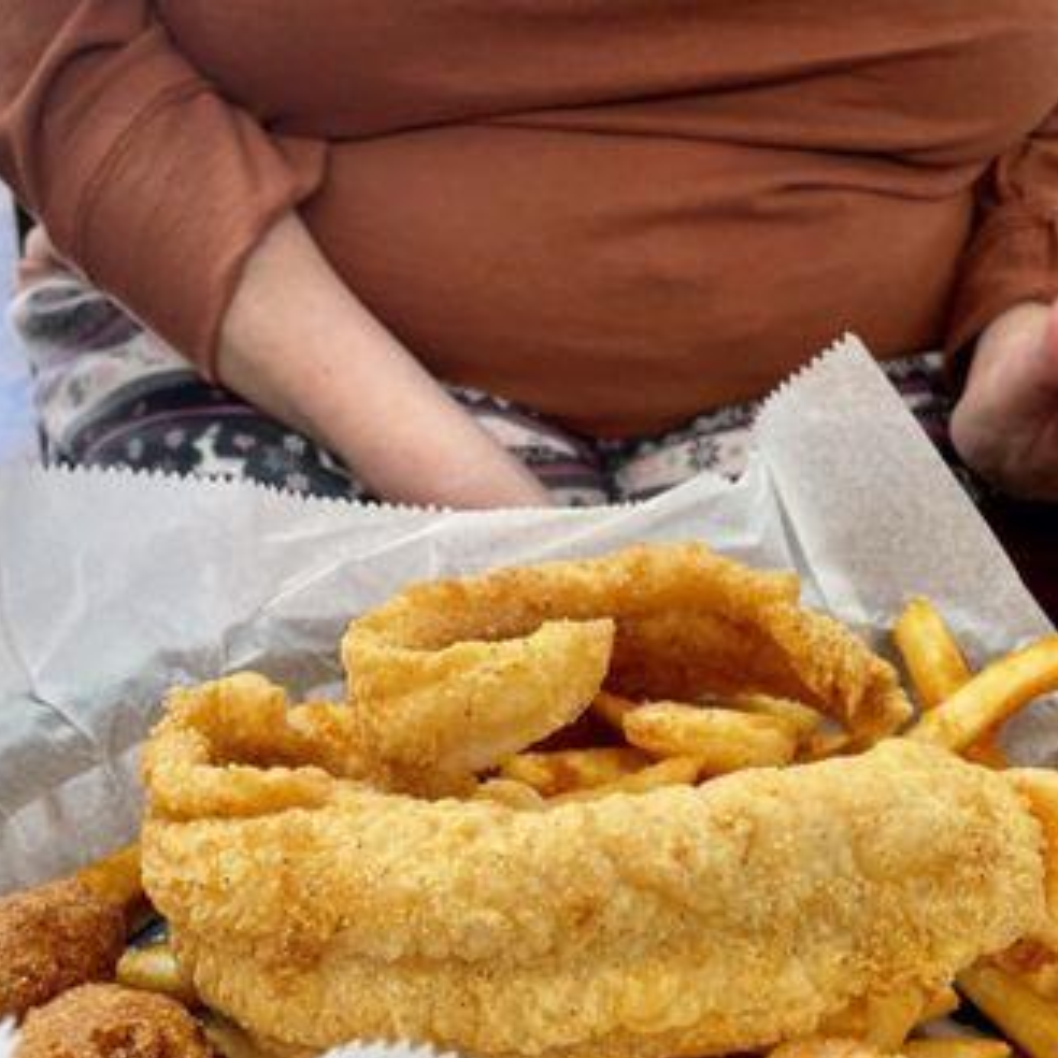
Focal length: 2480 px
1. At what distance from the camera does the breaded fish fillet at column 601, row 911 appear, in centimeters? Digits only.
46.6
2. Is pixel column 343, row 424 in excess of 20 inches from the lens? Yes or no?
yes
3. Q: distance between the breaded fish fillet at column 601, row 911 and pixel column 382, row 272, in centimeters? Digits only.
27.8
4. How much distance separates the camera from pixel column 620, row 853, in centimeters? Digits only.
46.7
